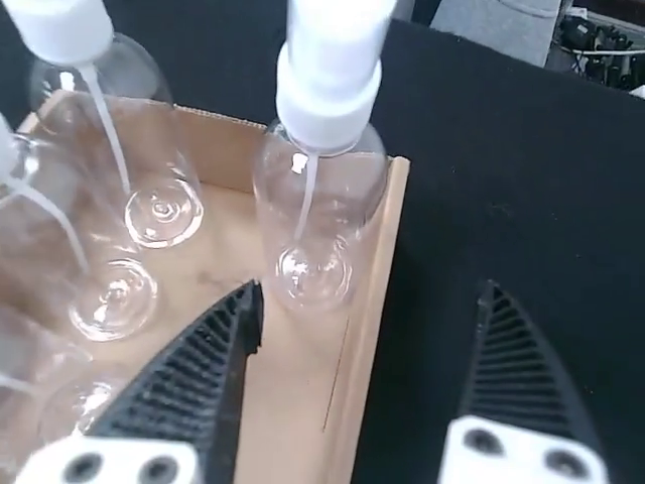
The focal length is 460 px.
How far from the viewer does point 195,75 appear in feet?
0.888

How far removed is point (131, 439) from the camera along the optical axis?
0.081m

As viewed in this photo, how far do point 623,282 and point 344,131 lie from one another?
17.9 cm

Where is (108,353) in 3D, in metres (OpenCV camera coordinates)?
(-0.087, 0.049, 0.191)

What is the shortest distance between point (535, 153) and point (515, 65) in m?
0.067

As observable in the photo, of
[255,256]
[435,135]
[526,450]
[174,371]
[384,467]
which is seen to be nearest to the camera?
[526,450]

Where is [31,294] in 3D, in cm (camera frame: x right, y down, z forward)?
(-12.1, 2.5, 19.6)

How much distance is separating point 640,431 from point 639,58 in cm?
130.4

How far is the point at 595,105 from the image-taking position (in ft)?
0.867

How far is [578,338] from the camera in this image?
0.200 metres

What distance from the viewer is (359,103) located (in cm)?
9.8

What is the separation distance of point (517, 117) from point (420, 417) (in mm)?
173

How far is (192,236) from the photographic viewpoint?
0.217 meters

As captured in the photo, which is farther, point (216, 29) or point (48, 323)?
point (216, 29)

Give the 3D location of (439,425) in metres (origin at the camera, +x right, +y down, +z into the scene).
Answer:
(0.049, 0.075, 0.183)

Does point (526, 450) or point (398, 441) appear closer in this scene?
point (526, 450)

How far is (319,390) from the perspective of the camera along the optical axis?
187 millimetres

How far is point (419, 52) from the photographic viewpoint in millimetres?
281

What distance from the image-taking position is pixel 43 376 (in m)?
0.186

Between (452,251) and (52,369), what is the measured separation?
18.1 centimetres

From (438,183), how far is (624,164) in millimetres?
102

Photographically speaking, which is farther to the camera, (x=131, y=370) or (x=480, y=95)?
(x=480, y=95)

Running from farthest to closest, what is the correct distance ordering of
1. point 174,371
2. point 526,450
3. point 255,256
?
1. point 255,256
2. point 174,371
3. point 526,450
